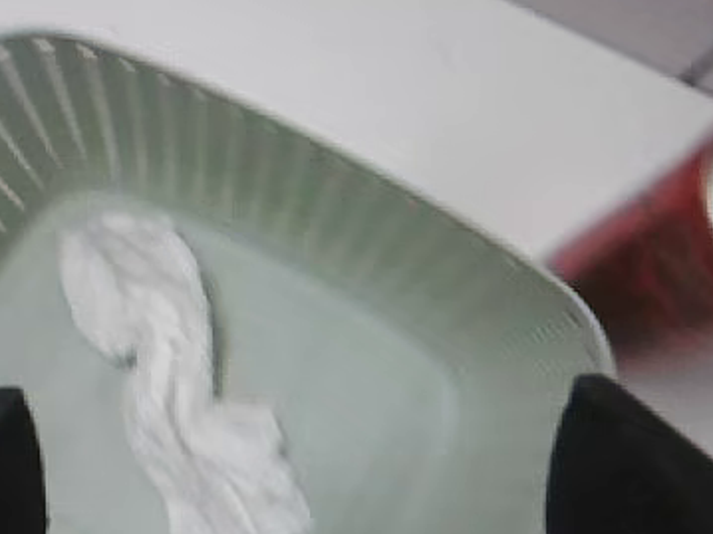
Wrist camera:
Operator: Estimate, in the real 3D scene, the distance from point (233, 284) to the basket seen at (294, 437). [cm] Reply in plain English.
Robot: Estimated: 6.1 cm.
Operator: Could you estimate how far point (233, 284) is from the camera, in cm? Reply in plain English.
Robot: 36.2 cm.
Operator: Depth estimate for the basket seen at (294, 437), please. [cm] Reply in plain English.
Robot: 35.2 cm or so.
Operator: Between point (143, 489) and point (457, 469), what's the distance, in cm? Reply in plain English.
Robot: Approximately 11.1 cm.
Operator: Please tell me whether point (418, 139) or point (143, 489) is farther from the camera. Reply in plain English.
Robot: Farther: point (418, 139)
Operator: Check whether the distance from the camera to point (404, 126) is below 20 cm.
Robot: nope
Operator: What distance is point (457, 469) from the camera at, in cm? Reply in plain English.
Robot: About 34.7 cm.
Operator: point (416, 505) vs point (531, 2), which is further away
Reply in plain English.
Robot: It would be point (531, 2).
